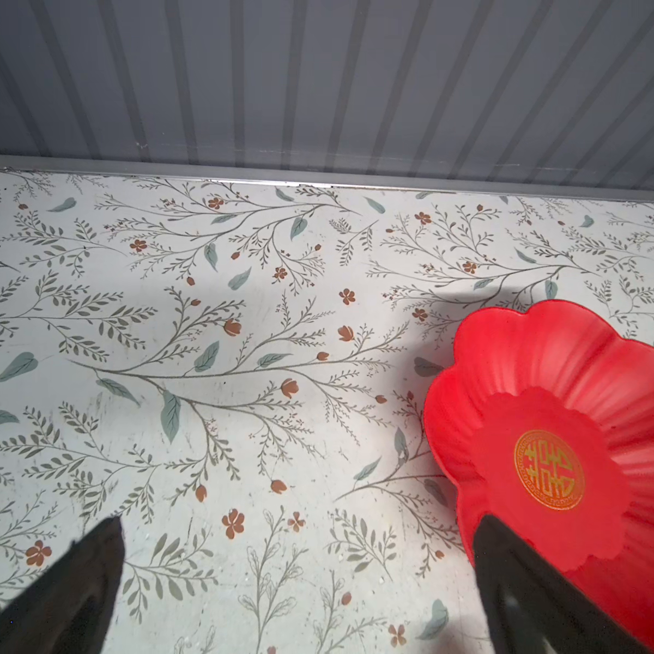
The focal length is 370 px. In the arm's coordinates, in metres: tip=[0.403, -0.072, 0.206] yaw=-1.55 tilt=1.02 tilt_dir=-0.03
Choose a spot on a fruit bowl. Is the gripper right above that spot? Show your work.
Fruit bowl: at (567, 350)
Going straight down, the gripper lands at: (268, 557)
Offset right in the picture ≈ 0.262 m
Offset up in the picture ≈ 0.148 m
Picture right, in the arm's axes = (cos(yaw), sin(yaw)) = (cos(-1.55), sin(-1.55)) = (0.021, -1.000)
Picture up, in the arm's axes = (-sin(yaw), cos(yaw)) = (1.000, 0.021)
Move = offset right × picture right + offset up × picture up = 0.262 × (0.021, -1.000) + 0.148 × (1.000, 0.021) = (0.154, -0.259) m
New position = tip + move = (0.403, -0.072) + (0.154, -0.259) = (0.557, -0.331) m
Length of the move = √(0.154² + (-0.259)²) = 0.301 m
Lined up (within 0.02 m)? 0.301 ≥ 0.02, so no
